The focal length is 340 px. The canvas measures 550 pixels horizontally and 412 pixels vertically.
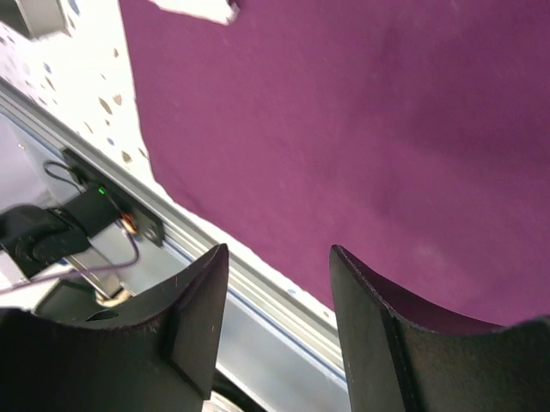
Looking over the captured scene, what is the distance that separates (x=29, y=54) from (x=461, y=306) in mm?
494

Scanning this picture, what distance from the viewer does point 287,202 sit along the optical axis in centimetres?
26.1

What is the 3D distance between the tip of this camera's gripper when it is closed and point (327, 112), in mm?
87

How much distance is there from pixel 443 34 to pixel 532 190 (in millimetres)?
79

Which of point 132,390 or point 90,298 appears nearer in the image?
point 132,390

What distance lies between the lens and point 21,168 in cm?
66.9

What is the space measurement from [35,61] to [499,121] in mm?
461

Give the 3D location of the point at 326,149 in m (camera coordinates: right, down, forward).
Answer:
(0.027, -0.037, 0.206)

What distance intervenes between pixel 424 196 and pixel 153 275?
23.08 inches

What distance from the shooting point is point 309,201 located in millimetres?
245

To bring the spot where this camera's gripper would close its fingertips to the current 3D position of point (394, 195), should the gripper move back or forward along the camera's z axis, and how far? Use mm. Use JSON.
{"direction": "forward", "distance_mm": 47}

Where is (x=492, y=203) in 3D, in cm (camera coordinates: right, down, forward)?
(10.3, -0.4, 16.4)

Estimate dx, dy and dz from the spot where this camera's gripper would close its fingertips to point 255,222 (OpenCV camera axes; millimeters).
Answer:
(-23, -8, 160)

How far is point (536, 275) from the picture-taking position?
174mm

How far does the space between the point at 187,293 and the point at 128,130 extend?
1.024ft

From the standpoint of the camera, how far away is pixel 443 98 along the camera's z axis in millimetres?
148

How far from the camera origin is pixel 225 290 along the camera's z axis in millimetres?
138

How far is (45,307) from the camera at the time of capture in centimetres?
210.2

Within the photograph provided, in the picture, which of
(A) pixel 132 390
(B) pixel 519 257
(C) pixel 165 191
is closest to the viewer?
(A) pixel 132 390

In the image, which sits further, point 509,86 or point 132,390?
point 509,86

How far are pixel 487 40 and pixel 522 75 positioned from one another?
0.062 feet

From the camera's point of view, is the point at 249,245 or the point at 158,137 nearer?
the point at 158,137

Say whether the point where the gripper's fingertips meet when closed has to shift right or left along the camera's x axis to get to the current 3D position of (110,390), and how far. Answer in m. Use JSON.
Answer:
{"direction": "left", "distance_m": 0.027}

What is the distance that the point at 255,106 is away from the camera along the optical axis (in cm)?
21.9

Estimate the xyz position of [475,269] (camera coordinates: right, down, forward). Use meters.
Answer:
(0.113, 0.034, 0.196)

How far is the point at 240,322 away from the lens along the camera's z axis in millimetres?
525

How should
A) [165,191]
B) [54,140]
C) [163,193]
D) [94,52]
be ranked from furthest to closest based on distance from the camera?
[54,140] > [163,193] > [165,191] > [94,52]
